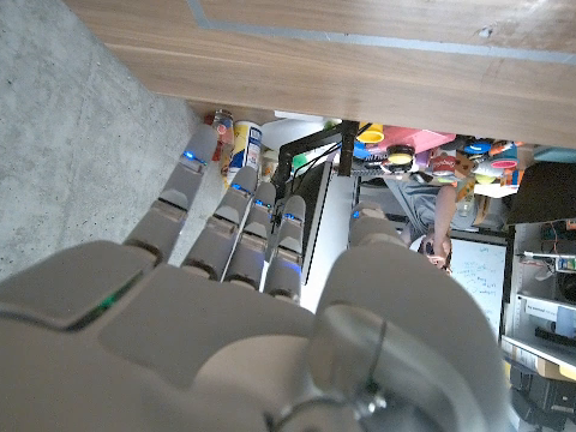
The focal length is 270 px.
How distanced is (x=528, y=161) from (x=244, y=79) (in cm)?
100.4

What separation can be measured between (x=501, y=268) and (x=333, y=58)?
235.8cm

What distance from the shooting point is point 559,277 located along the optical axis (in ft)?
6.304

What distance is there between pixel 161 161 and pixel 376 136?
0.652 meters

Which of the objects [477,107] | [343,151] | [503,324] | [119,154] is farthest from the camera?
[503,324]

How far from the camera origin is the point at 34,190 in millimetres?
431

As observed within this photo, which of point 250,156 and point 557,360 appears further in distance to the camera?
point 557,360

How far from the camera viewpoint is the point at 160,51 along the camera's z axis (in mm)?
516

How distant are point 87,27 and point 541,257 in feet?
9.065

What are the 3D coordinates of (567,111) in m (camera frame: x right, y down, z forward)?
(0.535, -0.186, 0.513)

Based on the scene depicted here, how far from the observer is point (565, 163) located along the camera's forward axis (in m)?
0.815

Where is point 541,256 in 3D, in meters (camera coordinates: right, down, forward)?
(1.870, 0.275, 1.948)

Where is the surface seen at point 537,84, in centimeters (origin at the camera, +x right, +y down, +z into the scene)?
(42.2, -20.6, 45.5)

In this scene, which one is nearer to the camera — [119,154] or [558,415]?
[119,154]

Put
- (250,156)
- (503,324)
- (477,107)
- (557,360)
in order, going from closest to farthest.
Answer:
(477,107), (250,156), (557,360), (503,324)

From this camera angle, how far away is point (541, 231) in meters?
2.061

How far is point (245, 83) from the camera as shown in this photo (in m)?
0.579

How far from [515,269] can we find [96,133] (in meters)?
2.712

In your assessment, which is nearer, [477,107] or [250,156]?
[477,107]

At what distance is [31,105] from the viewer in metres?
0.411

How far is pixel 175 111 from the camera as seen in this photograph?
840 mm

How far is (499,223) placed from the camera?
83.39 inches

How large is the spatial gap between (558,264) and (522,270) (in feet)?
0.873
